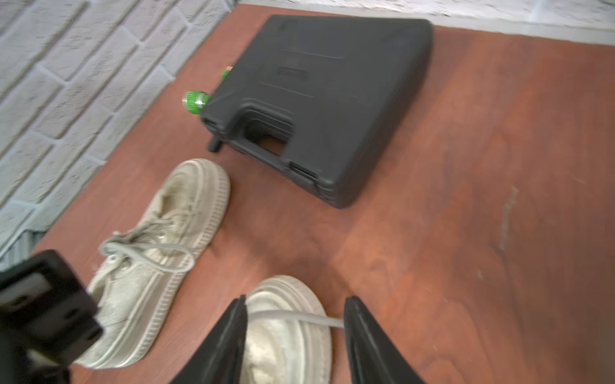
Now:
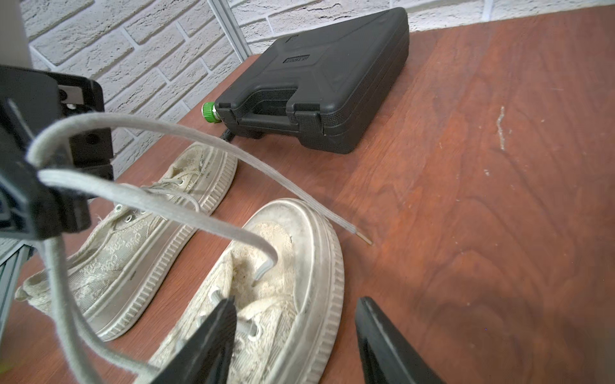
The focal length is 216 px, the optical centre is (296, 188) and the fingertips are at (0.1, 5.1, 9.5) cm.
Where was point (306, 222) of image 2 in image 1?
[297, 331]
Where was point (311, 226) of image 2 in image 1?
[302, 337]
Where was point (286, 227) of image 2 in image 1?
[279, 335]
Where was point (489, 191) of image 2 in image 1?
[477, 299]
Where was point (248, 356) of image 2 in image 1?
out of view
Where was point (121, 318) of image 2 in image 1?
[135, 352]
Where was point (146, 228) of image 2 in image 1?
[144, 277]
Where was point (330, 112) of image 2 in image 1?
[328, 187]
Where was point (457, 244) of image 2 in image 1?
[435, 349]
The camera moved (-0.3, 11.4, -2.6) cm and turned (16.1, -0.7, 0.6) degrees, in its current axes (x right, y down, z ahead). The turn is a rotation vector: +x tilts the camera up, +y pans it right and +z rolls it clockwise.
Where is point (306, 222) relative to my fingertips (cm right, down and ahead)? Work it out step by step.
Same point in image 1: (297, 331)
Lens distortion: small
Corrected for the turn = (297, 331) rotated by (-16.1, 0.7, -0.6) degrees = (303, 442)
Shift in y = 442 − 222 = 220 px
Pixels from centre = 442 − 188 = 254 px
Depth = (focal length × move down − pixels from centre × move ahead) ÷ shift = (216 × 11.4 − 254 × (-2.6)) ÷ 220 = (2462.4 − (-660.4)) ÷ 220 = 3122.8 ÷ 220 = 14.2 cm
Right of the camera = (x − centre x) × depth ÷ focal length = (306 − 296) × 14.2 ÷ 216 = 0.7 cm
Down from the camera = (y − centre y) × depth ÷ focal length = (222 − 188) × 14.2 ÷ 216 = 2.2 cm
From the fingertips = (right, down, depth) − fingertips = (0.7, 2.2, 14.2) − (0.1, 5.1, 9.5) = (0.6, -2.9, 4.7) cm
Between the fingers? no
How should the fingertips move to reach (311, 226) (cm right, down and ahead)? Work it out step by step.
Same point in image 1: (302, 337)
Lens distortion: small
Corrected for the turn = (302, 337) rotated by (-16.1, 0.7, -0.6) degrees = (309, 452)
Shift in y = 452 − 226 = 226 px
Pixels from centre = 452 − 188 = 264 px
Depth = (focal length × move down − pixels from centre × move ahead) ÷ shift = (216 × 11.4 − 264 × (-2.6)) ÷ 226 = (2462.4 − (-686.4)) ÷ 226 = 3148.8 ÷ 226 = 13.9 cm
Right of the camera ≈ 0.9 cm
Down from the camera ≈ 2.3 cm
From the fingertips = (right, down, depth) − fingertips = (0.9, 2.3, 13.9) − (0.1, 5.1, 9.5) = (0.8, -2.8, 4.4) cm
Between the fingers? no
